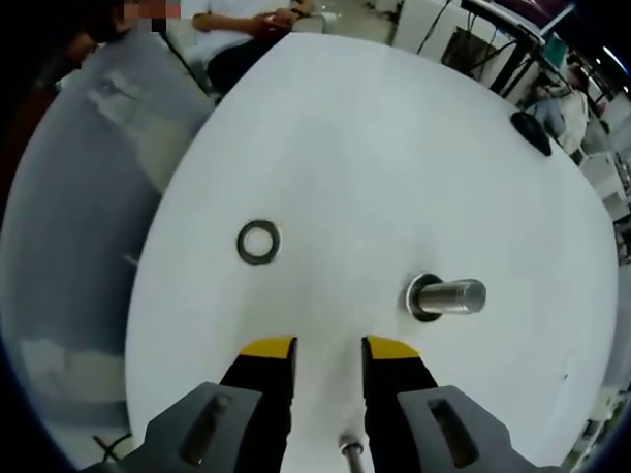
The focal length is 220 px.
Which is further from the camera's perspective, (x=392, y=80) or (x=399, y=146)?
(x=392, y=80)

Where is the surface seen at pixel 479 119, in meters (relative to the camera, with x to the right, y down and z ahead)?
(0.223, -0.164, 0.206)

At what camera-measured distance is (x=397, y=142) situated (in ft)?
0.609

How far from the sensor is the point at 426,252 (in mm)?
156

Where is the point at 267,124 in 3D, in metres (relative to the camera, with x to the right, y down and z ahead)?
(-0.047, -0.110, 0.192)

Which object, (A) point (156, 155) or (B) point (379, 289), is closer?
(B) point (379, 289)

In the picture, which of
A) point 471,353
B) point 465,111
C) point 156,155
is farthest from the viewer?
point 465,111

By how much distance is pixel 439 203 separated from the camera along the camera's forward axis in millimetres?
167

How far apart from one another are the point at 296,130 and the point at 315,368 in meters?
0.200

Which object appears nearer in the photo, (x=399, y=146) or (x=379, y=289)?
(x=379, y=289)

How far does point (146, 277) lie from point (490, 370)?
324 millimetres

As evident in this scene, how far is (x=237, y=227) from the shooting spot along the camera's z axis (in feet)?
0.533

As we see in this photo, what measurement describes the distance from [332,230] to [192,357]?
0.492 ft

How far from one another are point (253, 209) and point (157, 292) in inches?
4.42

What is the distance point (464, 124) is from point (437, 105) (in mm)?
41

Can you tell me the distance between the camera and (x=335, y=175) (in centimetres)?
17.4

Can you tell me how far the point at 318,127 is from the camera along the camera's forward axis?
0.190 m

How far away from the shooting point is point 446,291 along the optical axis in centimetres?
10.3

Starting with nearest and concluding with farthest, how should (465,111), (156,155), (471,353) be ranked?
(471,353) → (156,155) → (465,111)

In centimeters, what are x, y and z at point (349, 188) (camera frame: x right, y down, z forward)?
(2.7, -3.8, 17.1)

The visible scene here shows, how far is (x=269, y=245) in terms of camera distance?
0.519 feet

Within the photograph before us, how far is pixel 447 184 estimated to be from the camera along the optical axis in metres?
0.173

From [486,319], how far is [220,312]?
0.723ft
